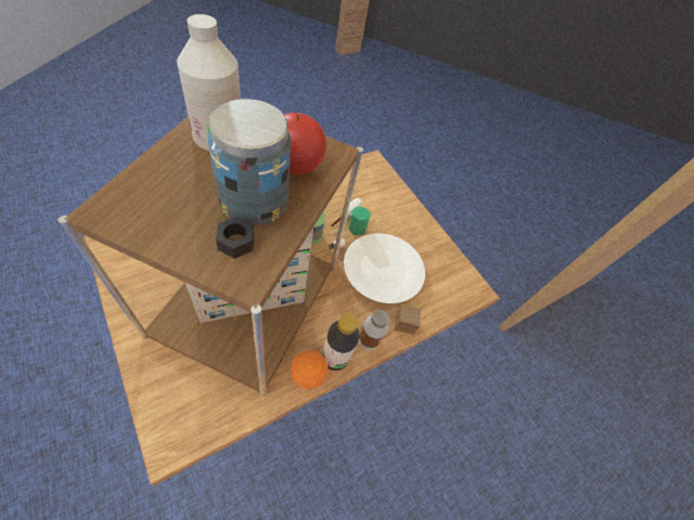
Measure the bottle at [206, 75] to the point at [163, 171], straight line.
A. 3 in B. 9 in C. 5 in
C.
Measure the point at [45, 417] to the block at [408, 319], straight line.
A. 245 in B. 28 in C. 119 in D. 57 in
D.
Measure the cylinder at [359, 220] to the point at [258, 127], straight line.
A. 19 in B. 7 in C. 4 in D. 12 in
A.
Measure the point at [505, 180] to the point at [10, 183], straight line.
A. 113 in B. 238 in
A.
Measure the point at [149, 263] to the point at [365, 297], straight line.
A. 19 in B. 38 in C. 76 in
A.
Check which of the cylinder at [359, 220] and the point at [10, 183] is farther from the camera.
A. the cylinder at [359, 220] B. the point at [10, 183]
B.
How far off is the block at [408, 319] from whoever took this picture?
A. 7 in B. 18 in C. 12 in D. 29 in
D.
